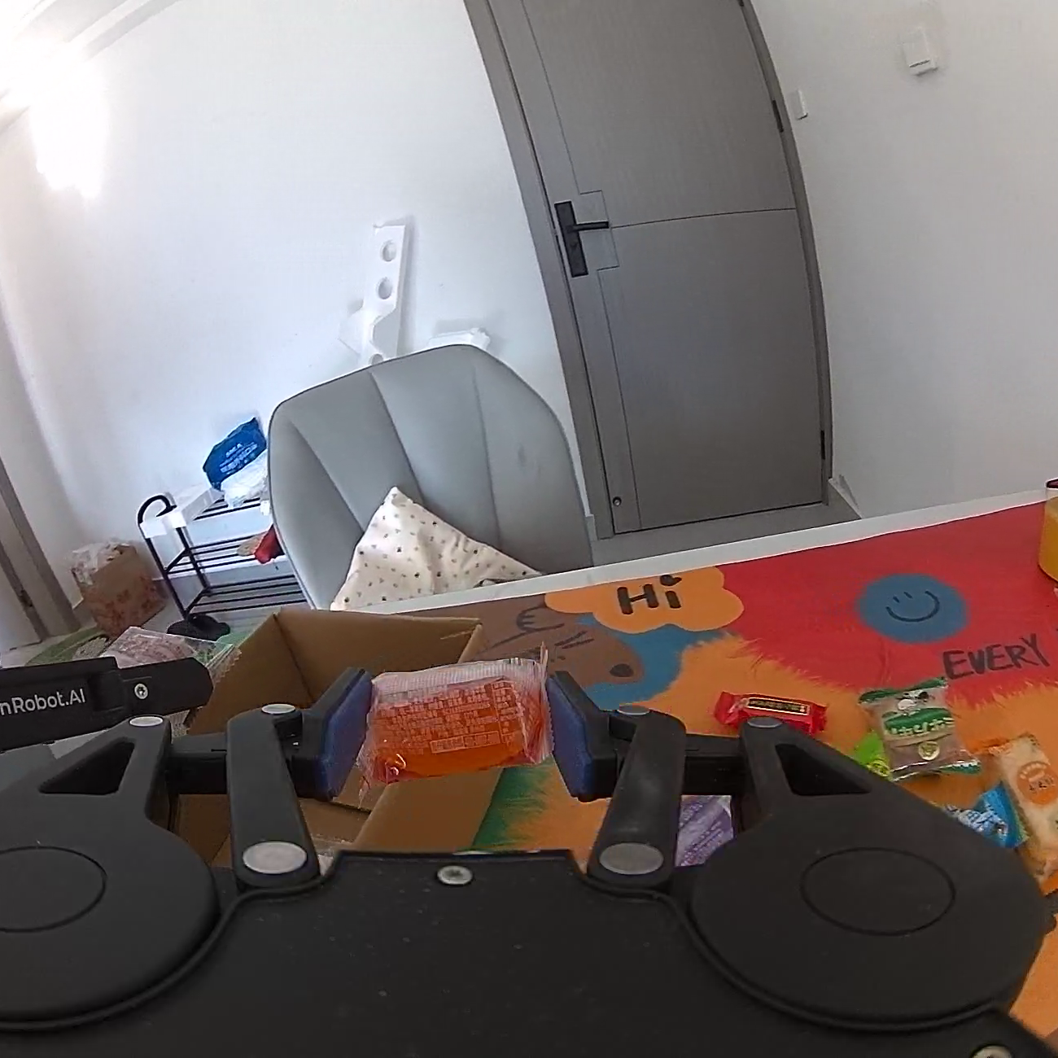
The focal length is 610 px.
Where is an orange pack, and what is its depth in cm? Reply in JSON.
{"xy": [458, 721], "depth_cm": 12.3}
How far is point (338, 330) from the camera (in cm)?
180.2
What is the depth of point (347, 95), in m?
1.450
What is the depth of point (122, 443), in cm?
212.5
